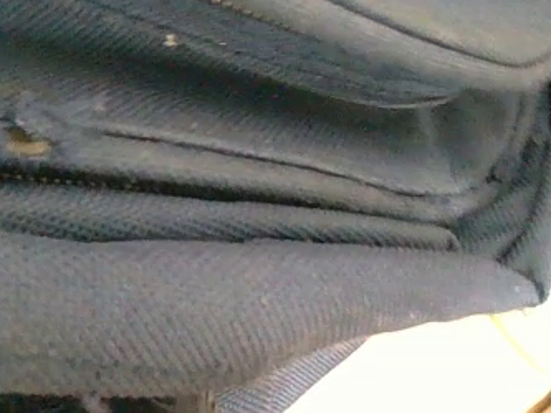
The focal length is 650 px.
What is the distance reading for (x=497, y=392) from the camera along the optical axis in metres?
0.26

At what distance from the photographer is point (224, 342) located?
8.3cm

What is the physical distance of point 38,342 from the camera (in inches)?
2.81

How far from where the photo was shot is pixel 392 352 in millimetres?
225

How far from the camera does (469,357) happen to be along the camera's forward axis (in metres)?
0.25

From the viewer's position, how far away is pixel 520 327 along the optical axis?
0.27 meters

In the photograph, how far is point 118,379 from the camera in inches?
3.02

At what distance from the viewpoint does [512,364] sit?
0.881 feet
